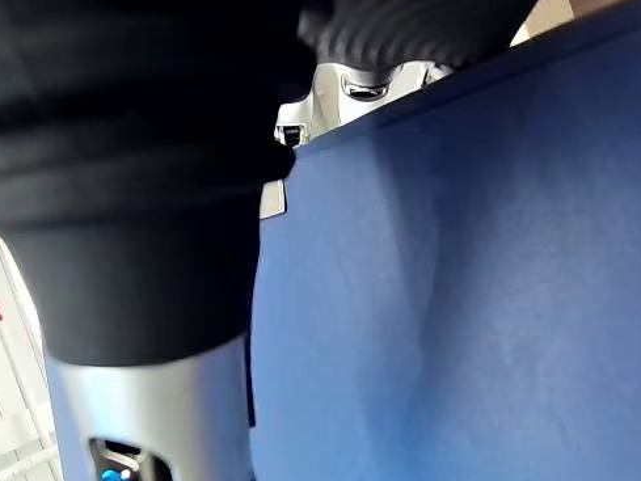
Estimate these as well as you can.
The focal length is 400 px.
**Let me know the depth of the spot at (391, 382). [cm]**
20.2

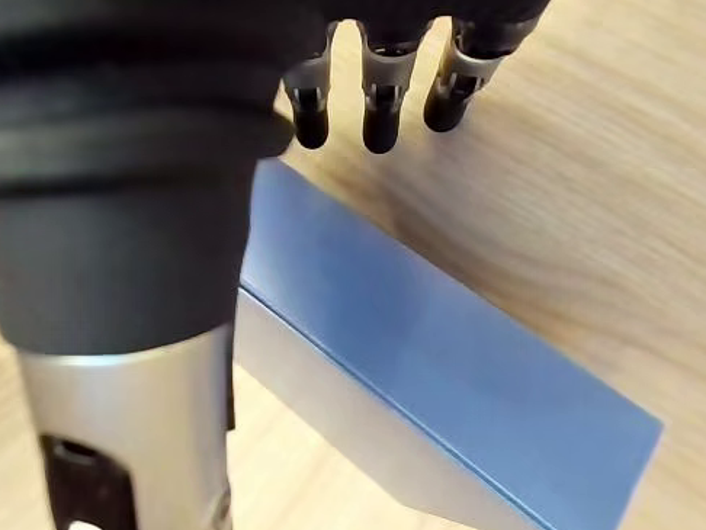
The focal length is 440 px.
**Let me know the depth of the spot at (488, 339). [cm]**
11.7

